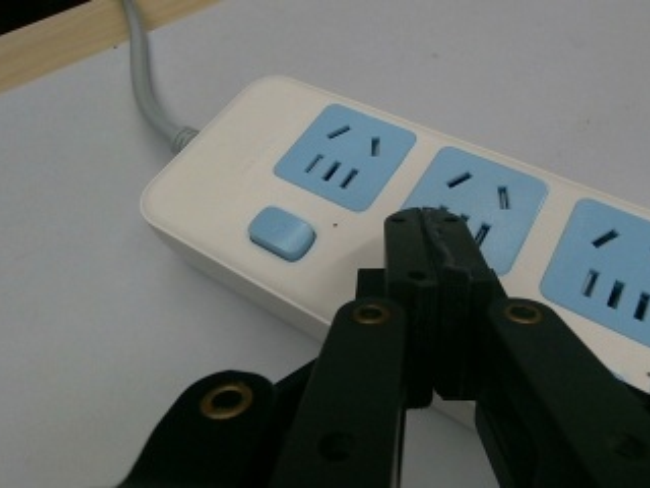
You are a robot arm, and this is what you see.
Ignore everything else; how wide is the blue button at 281,230? (Unit: centimetres)
1.2
What's the distance to the blue button at 281,230 from the camera position? (Unit: centimetres)
12.1
